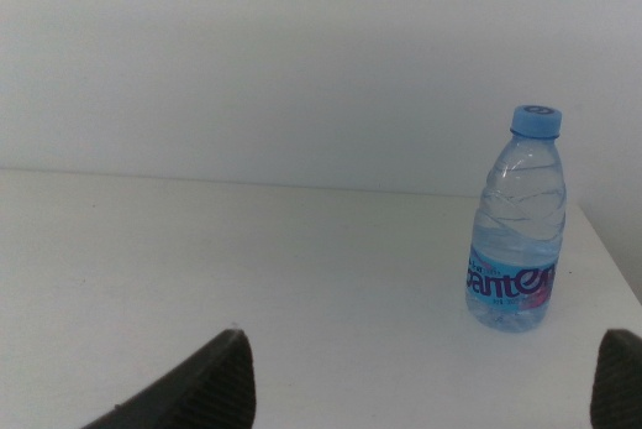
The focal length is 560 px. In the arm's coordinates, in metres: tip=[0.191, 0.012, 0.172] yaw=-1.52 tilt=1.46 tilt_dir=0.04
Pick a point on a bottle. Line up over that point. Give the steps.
Bottle: pixel (520, 216)
Where the gripper would land: below the picture
Gap right in the picture ≈ 0.082 m
Gap up in the picture ≈ 0.242 m
Picture right, in the arm's axes = (cos(yaw), sin(yaw)) = (cos(-1.52), sin(-1.52)) = (0.051, -0.999)
Picture up, in the arm's axes = (-sin(yaw), cos(yaw)) = (0.999, 0.051)
Move = gap right * picture right + gap up * picture up = 0.082 * (0.051, -0.999) + 0.242 * (0.999, 0.051) = (0.246, -0.070) m
Target = tip + move = (0.191, 0.012) + (0.246, -0.070) = (0.437, -0.058) m
Length of the move = sqrt(0.246^2 + (-0.070)^2) = 0.256 m
Lined up already (within 0.02 m)? 0.256 >= 0.02, so no
